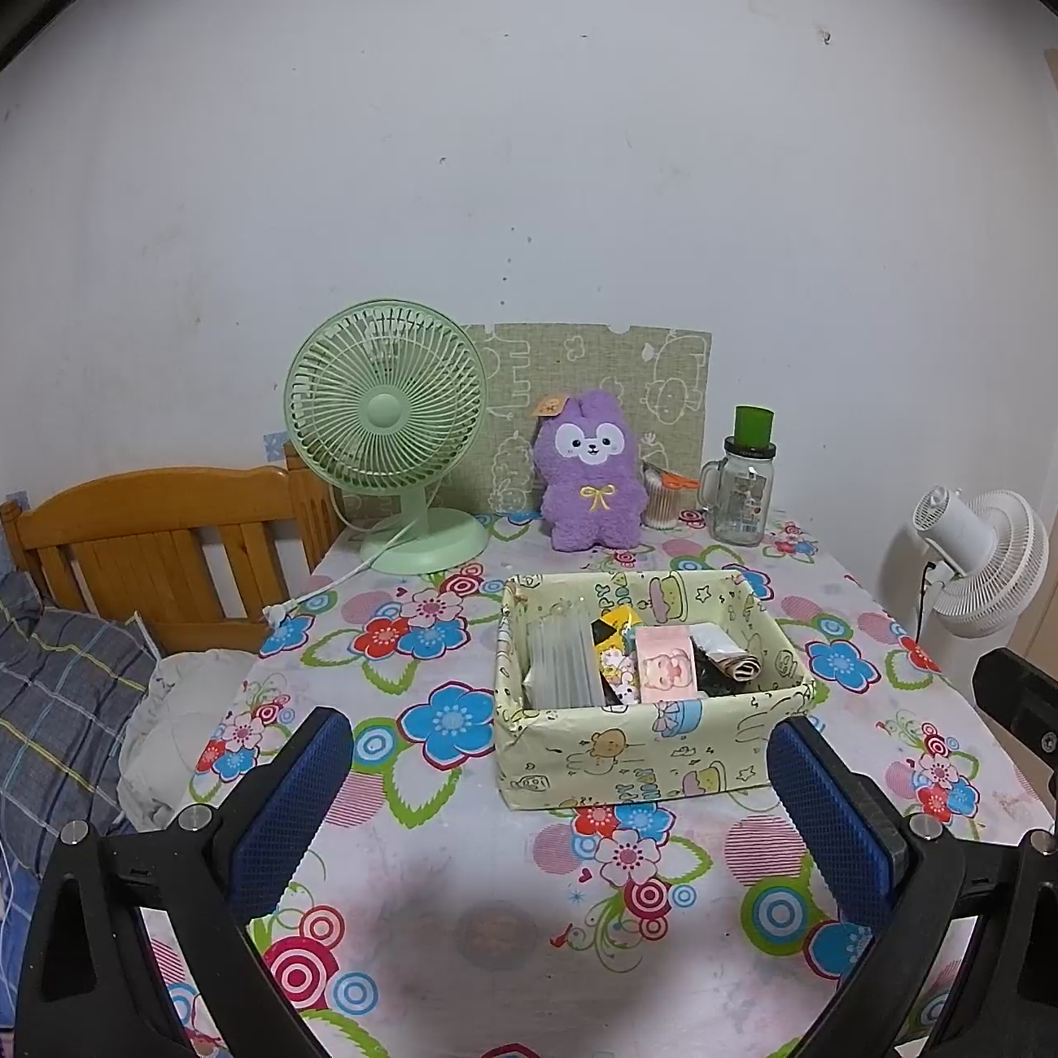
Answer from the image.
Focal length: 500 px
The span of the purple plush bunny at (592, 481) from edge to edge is 13.3 cm.
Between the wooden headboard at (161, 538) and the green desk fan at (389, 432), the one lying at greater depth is the wooden headboard.
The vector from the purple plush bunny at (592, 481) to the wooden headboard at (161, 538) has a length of 75.4 cm.
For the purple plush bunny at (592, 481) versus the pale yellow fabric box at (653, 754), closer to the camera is the pale yellow fabric box.
